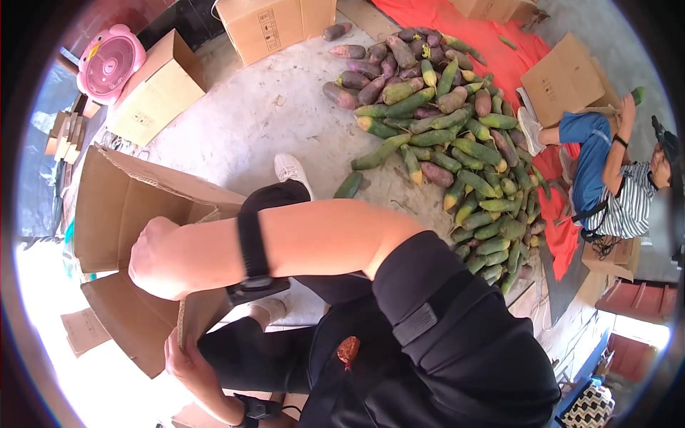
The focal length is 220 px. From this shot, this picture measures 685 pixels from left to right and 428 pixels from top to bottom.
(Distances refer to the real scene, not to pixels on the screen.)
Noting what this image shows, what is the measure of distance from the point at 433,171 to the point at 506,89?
76.9cm

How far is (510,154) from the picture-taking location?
26.82 inches

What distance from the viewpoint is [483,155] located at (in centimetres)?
66.3

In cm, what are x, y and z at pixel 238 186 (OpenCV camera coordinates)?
(-44.4, -10.7, 76.4)

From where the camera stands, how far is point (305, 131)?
0.774m

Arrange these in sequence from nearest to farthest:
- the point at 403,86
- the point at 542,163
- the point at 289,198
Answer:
1. the point at 289,198
2. the point at 403,86
3. the point at 542,163

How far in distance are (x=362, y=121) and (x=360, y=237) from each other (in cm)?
68.2

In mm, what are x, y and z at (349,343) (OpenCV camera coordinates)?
(-4, 171, 255)

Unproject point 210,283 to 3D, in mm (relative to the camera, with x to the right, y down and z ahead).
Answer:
(-107, 52, 134)

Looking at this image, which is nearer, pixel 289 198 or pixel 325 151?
pixel 289 198

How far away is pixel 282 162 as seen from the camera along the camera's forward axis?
0.716 m

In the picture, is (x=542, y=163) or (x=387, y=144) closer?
(x=387, y=144)

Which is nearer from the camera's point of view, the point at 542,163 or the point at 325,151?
the point at 325,151

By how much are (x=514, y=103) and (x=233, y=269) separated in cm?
133.1

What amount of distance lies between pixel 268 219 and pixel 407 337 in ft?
0.459

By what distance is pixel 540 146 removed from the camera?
2.385 feet

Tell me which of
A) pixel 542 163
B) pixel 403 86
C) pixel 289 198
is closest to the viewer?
pixel 289 198

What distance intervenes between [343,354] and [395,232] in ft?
0.593

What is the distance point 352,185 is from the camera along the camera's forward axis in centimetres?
73.1

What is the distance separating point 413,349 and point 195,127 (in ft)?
3.672

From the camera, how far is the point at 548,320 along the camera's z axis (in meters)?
0.819

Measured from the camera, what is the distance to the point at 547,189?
2.667 ft

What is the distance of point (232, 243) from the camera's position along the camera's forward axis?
14.3 cm
